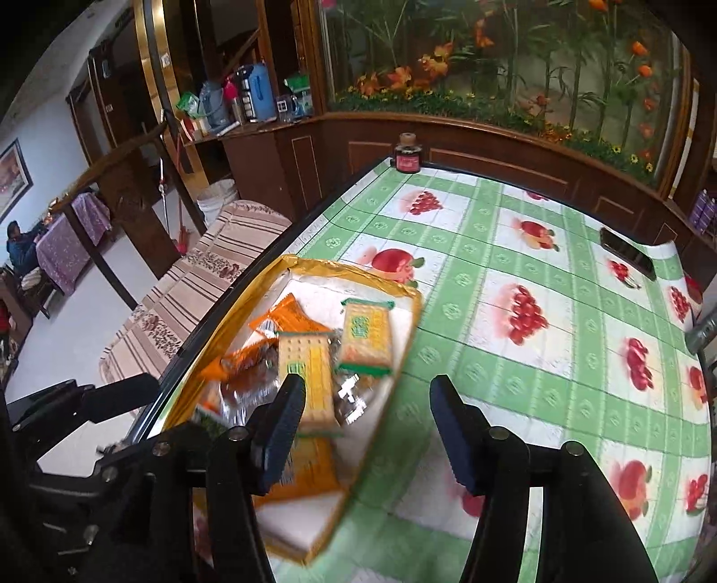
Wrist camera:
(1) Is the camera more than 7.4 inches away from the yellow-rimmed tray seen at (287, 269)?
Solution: yes
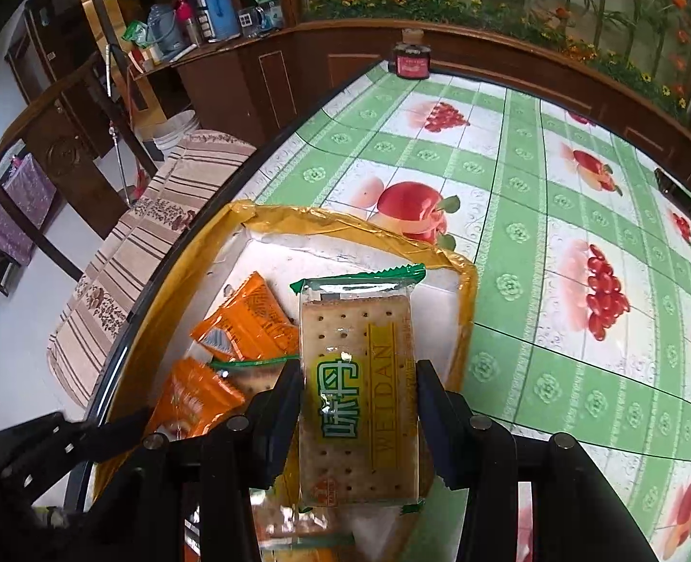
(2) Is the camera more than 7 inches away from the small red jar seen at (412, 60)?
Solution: yes
